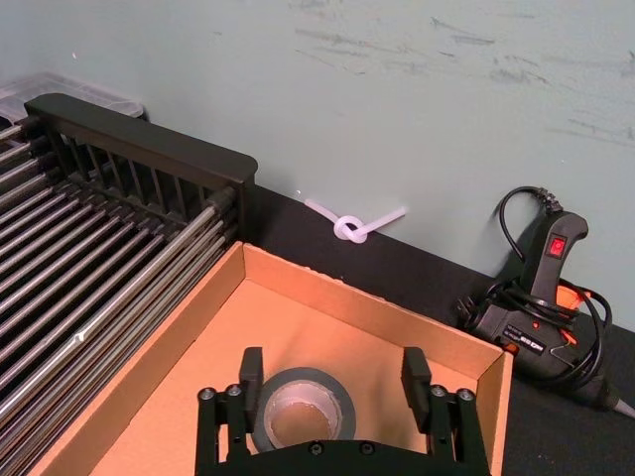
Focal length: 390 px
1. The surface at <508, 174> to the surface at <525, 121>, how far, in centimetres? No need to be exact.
4 cm.
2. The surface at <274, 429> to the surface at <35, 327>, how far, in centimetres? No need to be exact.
17 cm.
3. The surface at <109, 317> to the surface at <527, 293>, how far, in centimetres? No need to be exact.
25 cm.
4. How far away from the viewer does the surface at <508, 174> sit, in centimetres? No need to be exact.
27 cm.
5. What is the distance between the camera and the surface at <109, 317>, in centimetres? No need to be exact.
20 cm.
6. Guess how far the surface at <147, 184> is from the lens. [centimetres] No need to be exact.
34 cm.
